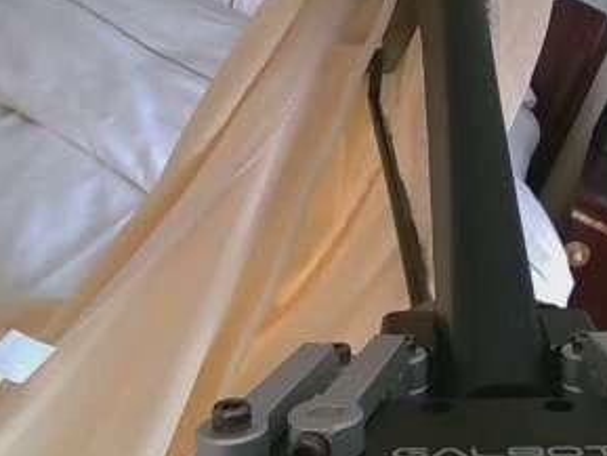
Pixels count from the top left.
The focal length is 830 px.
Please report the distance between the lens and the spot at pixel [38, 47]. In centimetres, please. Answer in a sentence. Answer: The estimated depth of the spot at pixel [38, 47] from the camera is 94.9 cm.
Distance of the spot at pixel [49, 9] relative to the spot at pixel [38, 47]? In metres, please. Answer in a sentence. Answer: From the spot at pixel [38, 47] to the spot at pixel [49, 9] it is 0.087 m.
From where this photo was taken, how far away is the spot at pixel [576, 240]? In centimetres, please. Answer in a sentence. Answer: The distance between the lens and the spot at pixel [576, 240] is 130.9 cm.
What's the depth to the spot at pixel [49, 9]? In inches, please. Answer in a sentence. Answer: The range from the camera to the spot at pixel [49, 9] is 39.8 in.
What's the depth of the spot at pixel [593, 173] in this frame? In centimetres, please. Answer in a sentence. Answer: From the viewpoint of this photo, the spot at pixel [593, 173] is 143.0 cm away.
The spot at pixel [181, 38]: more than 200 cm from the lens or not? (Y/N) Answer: N
